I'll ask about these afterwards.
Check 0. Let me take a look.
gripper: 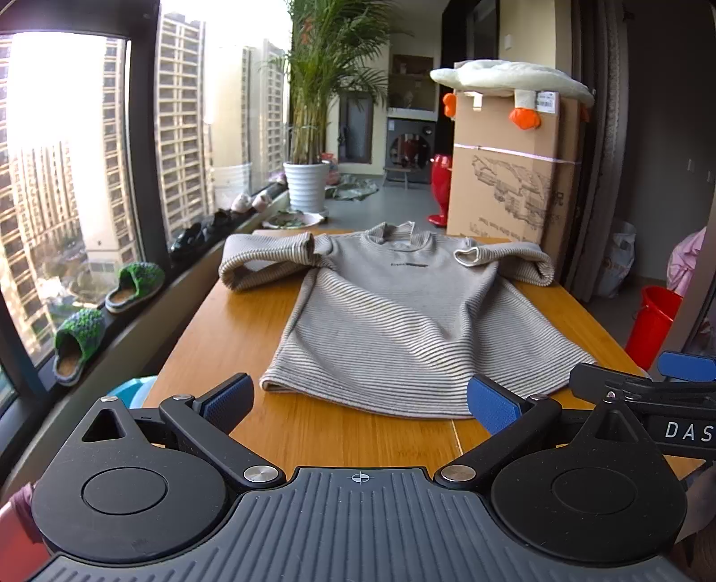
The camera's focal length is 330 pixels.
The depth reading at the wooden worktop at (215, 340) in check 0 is 33 cm.
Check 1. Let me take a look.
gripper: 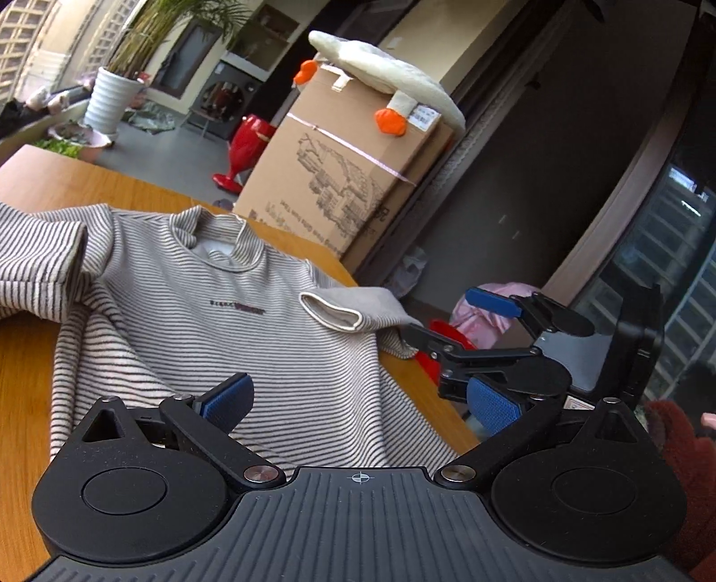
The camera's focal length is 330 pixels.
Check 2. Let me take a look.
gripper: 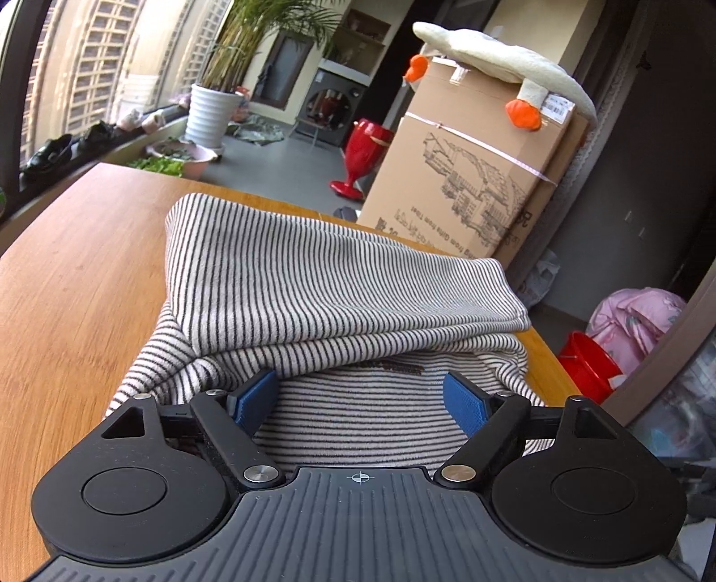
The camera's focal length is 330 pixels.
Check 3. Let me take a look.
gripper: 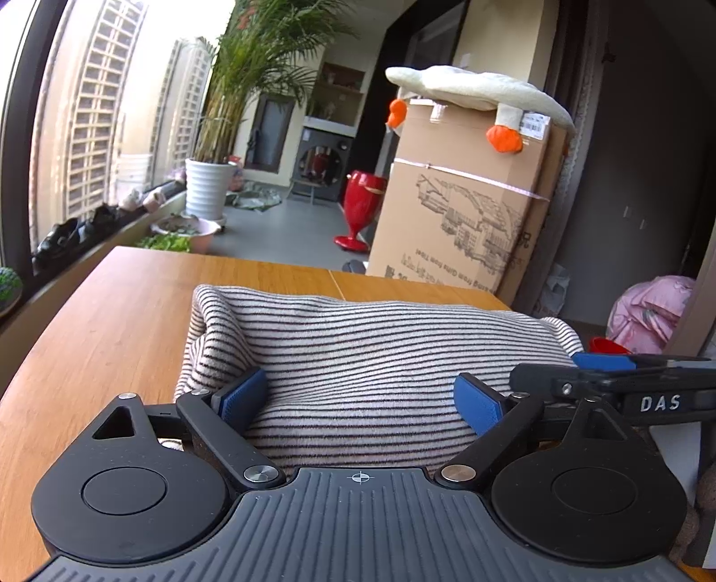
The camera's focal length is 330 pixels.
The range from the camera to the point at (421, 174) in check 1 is 85 cm.
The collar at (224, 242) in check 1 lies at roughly 35 cm from the camera.
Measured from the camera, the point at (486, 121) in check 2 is 69 cm away.
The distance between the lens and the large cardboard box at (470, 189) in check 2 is 76 cm.
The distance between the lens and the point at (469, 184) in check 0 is 111 cm.
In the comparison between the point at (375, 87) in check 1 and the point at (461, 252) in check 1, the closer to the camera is the point at (375, 87) in check 1.
